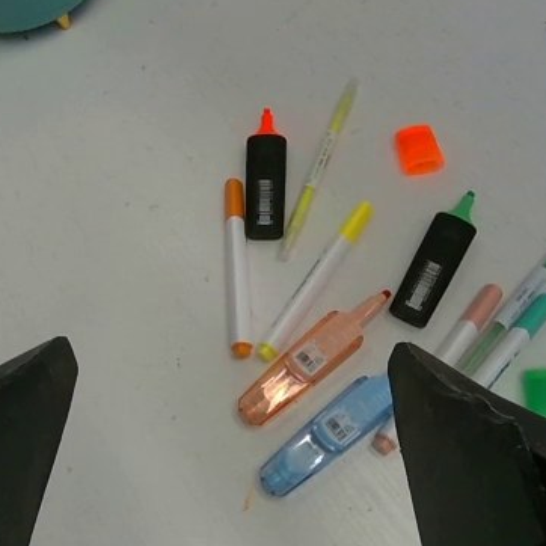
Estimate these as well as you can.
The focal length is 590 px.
Is the yellow-capped pen at <337, 124> leftward or rightward of the gripper? Reply in plain English.
Answer: To line up with the yellow-capped pen at <337, 124>, the gripper must shift right.
How far to go forward till I'm level with the yellow-capped pen at <337, 124> in m? Reply in plain English.
Answer: The forward offset of the yellow-capped pen at <337, 124> from the gripper's fingertips along the tool axis is 0.271 m.
